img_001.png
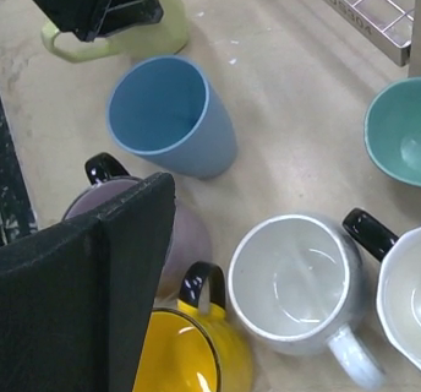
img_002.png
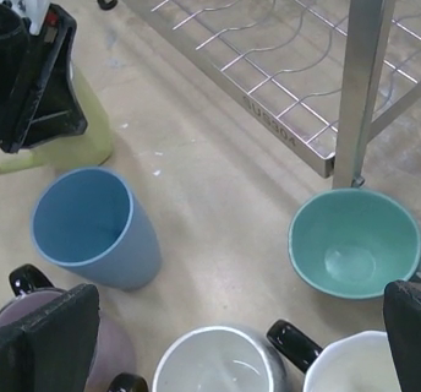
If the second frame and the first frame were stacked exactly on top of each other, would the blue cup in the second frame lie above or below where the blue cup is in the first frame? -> Below
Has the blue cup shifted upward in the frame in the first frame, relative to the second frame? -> Yes
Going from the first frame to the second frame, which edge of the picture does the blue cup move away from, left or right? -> Right
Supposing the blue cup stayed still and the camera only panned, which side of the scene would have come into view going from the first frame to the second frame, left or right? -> Right
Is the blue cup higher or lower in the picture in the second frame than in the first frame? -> Lower
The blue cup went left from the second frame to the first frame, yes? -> No
